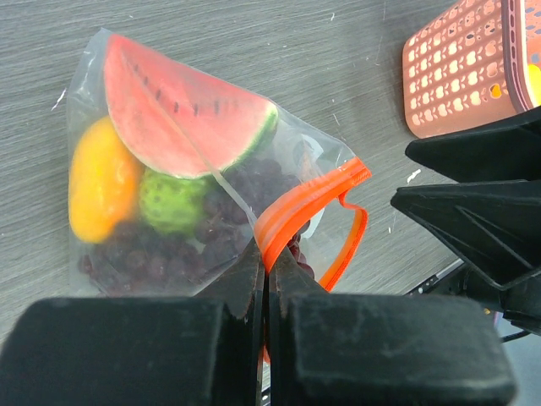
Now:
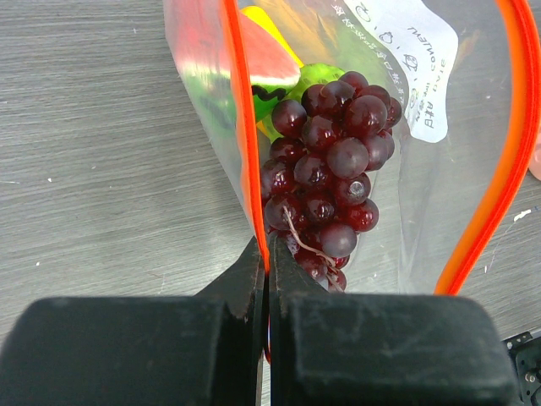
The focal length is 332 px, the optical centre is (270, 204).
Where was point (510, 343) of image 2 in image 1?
[420, 288]
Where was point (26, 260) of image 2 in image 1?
out of view
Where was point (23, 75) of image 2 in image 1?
out of view
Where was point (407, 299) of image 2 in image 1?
on the gripper
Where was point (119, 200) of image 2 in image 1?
[17, 246]
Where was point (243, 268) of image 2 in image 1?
on the gripper
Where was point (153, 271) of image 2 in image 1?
hidden
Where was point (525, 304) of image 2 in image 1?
[428, 252]
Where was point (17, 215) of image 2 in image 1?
out of view
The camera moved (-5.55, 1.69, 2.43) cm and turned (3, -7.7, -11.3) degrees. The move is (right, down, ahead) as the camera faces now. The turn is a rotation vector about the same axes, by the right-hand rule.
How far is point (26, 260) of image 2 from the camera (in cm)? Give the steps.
Same point in image 1: out of view, so can't triangulate
Estimated depth ≈ 27.9 cm
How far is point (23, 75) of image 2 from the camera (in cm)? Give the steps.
Same point in image 1: out of view, so can't triangulate
Estimated depth ≈ 28.0 cm
